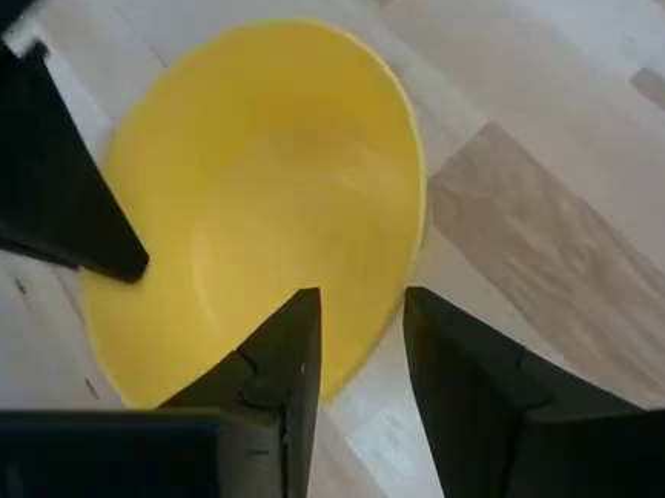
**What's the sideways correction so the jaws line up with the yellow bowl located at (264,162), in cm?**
About 3.1 centimeters to the left.

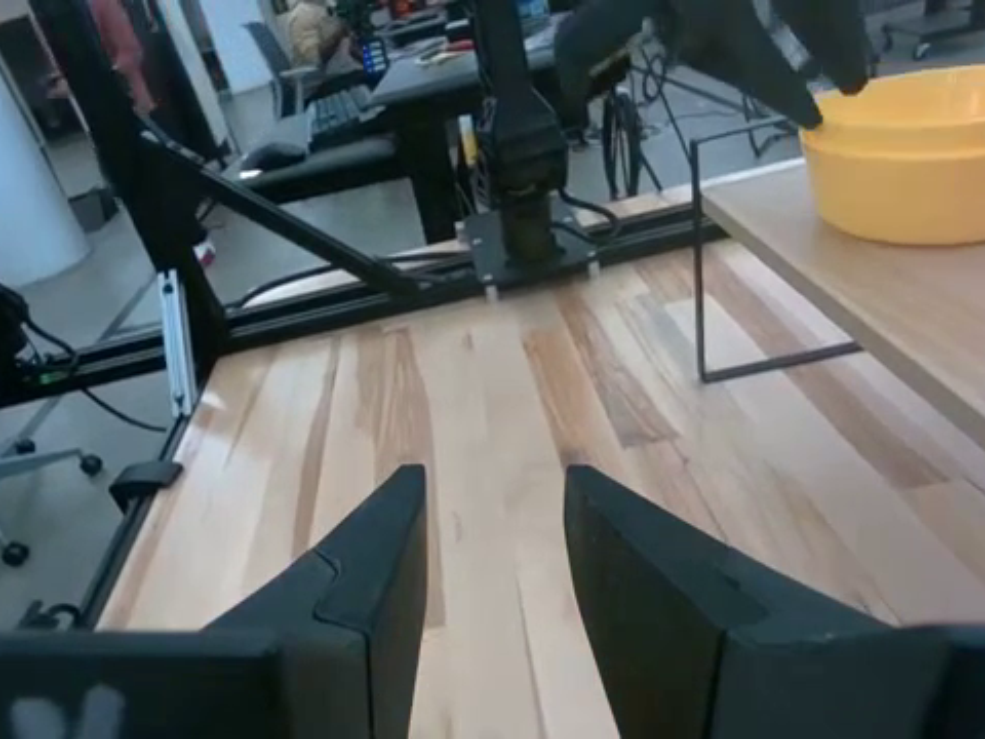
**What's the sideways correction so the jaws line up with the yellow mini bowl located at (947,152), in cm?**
About 20.1 centimeters to the right.

